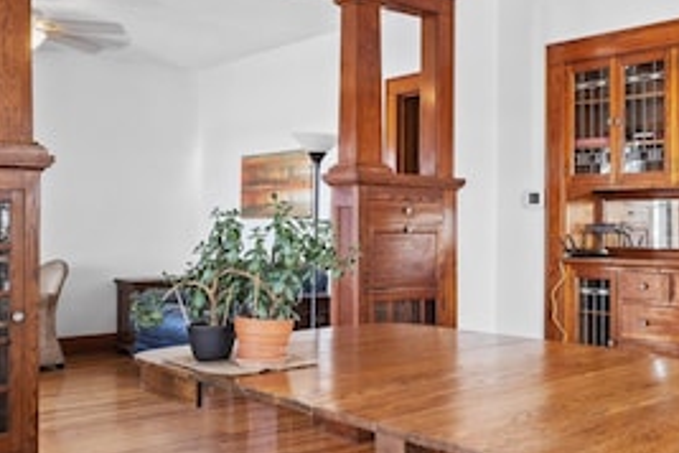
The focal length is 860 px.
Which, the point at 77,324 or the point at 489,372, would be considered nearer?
the point at 489,372

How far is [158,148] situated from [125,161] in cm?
37

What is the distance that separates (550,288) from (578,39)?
154 centimetres

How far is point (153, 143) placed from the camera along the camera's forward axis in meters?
8.86

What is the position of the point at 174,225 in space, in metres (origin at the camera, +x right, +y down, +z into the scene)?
(-1.57, 0.01, 8.91)

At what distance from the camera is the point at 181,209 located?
899 cm

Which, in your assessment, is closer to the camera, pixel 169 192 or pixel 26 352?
pixel 26 352

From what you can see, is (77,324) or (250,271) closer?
(250,271)

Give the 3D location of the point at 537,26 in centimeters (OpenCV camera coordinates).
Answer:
(128, -127, 546)

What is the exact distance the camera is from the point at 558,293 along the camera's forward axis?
17.2ft

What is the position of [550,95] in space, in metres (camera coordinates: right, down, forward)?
(1.34, -0.83, 5.37)

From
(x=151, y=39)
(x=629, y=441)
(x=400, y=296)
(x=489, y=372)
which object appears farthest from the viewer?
(x=151, y=39)

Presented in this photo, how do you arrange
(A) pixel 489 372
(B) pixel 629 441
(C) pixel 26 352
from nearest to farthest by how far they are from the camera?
(B) pixel 629 441 → (A) pixel 489 372 → (C) pixel 26 352

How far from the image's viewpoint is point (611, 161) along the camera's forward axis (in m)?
4.99

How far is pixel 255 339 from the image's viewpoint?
243 cm

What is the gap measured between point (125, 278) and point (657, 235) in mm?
5184

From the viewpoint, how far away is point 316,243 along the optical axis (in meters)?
2.60

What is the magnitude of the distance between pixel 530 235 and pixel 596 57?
118 centimetres

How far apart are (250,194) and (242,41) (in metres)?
1.38

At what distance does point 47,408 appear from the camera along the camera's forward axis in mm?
5737

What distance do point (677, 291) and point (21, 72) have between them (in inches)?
129

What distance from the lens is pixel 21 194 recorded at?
372 centimetres

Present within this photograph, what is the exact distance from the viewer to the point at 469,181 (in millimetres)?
5483
